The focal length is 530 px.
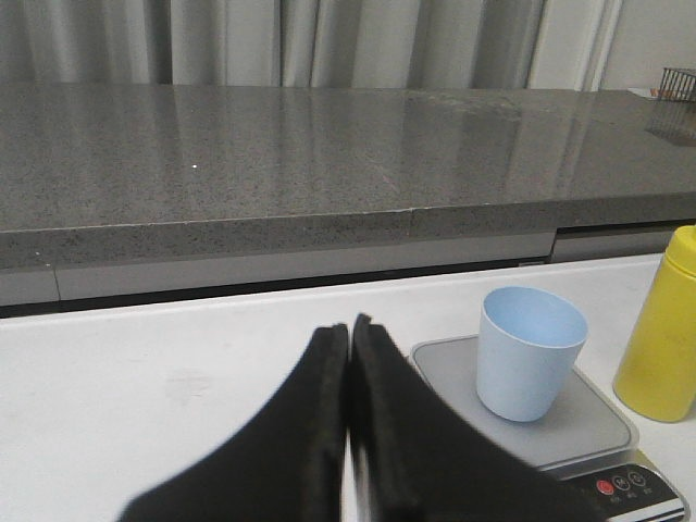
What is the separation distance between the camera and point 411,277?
65.0 cm

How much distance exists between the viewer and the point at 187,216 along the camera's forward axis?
53.6 cm

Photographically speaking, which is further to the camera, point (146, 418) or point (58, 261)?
point (58, 261)

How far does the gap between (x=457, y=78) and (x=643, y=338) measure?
0.903m

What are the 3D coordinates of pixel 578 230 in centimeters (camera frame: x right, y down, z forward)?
(30.2, -0.9, 70.7)

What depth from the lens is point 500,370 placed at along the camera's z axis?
37.9cm

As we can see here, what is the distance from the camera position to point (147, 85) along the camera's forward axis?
101.9 cm

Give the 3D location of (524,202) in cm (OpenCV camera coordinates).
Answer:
(21.0, -4.1, 63.9)

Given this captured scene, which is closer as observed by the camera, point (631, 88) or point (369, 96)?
point (369, 96)

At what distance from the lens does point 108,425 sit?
16.52 inches

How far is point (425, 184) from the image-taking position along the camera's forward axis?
663 mm

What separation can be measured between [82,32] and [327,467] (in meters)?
1.117

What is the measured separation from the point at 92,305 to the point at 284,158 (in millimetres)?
294

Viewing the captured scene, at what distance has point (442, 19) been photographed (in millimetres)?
1190

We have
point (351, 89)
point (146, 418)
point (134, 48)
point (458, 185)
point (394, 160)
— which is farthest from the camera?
point (351, 89)

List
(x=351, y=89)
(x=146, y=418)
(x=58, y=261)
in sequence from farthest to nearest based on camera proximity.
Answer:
1. (x=351, y=89)
2. (x=58, y=261)
3. (x=146, y=418)

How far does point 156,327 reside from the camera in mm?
528

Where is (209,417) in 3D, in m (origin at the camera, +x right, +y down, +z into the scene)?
(-0.113, 0.146, 0.434)

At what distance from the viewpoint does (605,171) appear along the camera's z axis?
2.494 feet

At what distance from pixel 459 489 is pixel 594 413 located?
0.410 meters

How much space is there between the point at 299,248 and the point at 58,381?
255 mm

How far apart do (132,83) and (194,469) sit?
42.94 inches

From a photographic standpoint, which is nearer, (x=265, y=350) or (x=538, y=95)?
(x=265, y=350)
